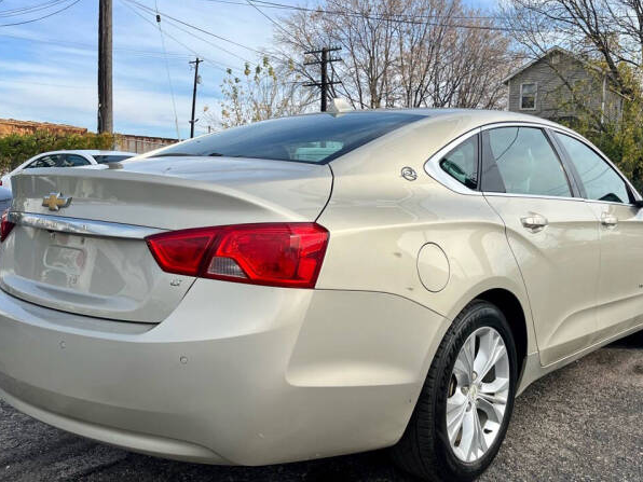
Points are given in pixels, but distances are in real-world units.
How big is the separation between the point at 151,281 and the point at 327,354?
581 mm

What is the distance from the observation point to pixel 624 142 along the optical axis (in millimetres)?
22771

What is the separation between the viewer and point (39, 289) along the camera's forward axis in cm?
248

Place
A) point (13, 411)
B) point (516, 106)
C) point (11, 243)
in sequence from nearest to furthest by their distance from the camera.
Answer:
point (11, 243)
point (13, 411)
point (516, 106)

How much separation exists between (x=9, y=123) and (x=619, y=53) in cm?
2430

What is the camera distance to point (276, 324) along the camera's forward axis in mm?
2048

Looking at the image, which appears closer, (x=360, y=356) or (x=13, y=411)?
(x=360, y=356)

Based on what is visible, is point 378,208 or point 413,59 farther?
point 413,59

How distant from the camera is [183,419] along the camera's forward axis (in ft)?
6.86

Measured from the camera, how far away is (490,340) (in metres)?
2.79

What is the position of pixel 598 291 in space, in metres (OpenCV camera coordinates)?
(1.46, 0.27, 3.68)

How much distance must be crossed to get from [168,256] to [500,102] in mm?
38276

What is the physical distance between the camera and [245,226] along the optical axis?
2119 mm

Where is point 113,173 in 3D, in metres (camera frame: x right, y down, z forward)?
(-0.70, -0.23, 2.40)

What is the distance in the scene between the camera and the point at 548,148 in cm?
368

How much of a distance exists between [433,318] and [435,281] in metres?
0.13

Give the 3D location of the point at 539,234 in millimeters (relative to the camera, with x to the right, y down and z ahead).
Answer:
(974, -29, 3124)

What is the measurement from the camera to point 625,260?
4.01 meters

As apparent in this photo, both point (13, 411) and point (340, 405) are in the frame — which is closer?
point (340, 405)

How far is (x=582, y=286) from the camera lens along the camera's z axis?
350cm

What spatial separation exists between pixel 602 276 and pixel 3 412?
3121mm

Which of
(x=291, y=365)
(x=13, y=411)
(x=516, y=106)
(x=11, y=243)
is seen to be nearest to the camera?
(x=291, y=365)

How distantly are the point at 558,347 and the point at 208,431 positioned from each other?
1925 millimetres
